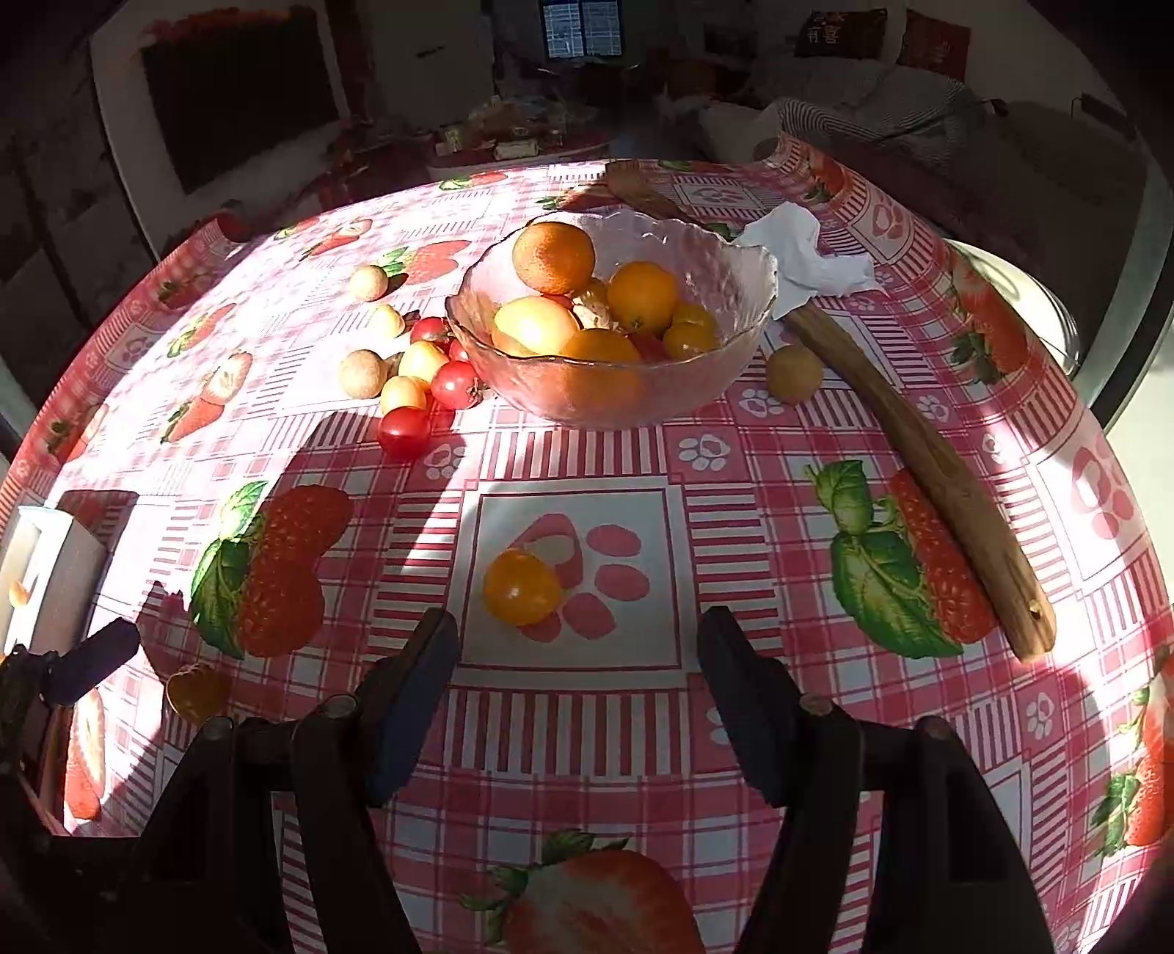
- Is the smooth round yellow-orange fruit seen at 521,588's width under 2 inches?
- Yep
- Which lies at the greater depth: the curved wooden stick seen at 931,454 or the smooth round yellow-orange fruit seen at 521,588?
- The curved wooden stick
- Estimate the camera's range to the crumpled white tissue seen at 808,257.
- 7 inches
